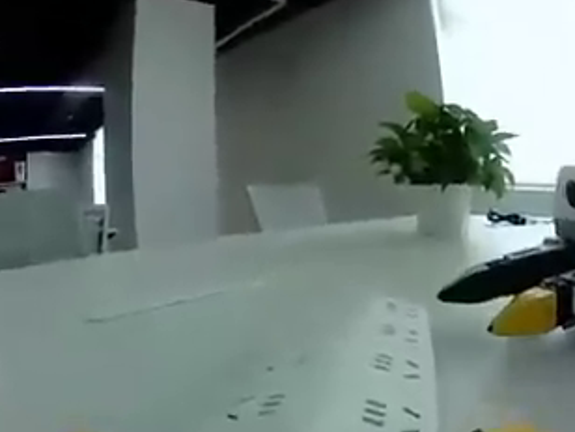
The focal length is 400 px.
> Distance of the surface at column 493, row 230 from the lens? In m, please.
The surface at column 493, row 230 is at a depth of 0.96 m.
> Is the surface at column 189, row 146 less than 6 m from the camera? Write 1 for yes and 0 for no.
1
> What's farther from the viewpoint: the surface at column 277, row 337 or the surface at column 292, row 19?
From the camera's viewpoint, the farther of the surface at column 277, row 337 and the surface at column 292, row 19 is the surface at column 292, row 19.
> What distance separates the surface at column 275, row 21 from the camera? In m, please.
Relative to the camera, the surface at column 275, row 21 sits at a depth of 3.03 m.
